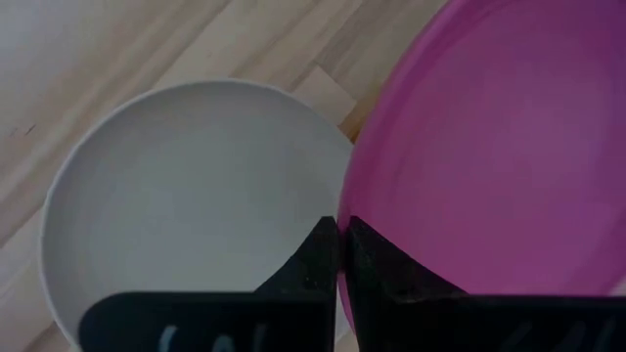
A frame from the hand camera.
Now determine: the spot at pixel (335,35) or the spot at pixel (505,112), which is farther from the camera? spot at pixel (335,35)
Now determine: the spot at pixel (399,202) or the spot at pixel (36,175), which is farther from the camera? spot at pixel (36,175)
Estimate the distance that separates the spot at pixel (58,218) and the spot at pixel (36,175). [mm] 29
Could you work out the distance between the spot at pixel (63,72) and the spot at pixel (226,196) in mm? 123
